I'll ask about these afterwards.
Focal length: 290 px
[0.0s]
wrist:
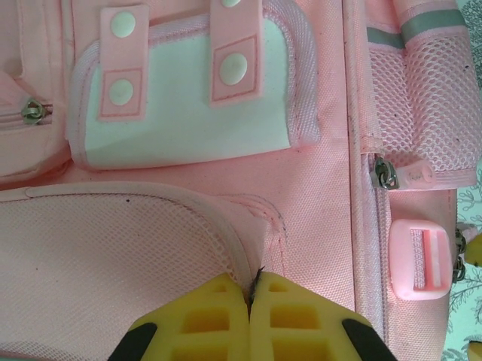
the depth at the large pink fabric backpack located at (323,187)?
12 cm
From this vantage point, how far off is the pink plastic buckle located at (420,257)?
13 cm
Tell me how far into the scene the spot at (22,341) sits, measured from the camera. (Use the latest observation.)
11 cm
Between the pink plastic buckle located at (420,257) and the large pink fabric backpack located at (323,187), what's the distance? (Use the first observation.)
6 cm
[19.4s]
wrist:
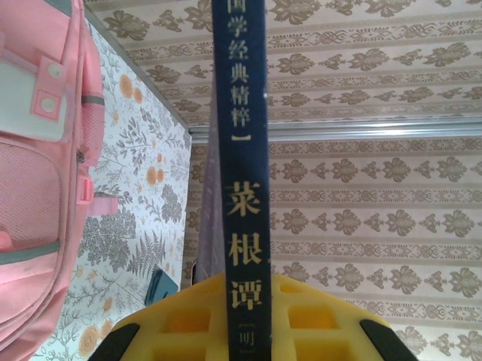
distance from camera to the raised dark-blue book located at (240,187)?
5 cm
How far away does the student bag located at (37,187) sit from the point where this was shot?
26 cm
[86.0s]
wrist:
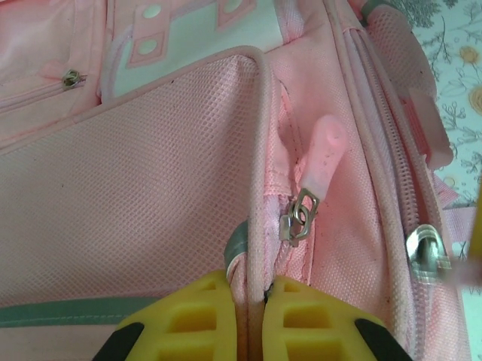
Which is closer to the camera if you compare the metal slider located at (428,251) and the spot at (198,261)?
the metal slider located at (428,251)
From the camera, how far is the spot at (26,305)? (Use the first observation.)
10 cm
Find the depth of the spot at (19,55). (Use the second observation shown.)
24 cm
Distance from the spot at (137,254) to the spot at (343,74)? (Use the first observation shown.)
11 cm
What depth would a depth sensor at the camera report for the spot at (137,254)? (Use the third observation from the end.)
9 cm
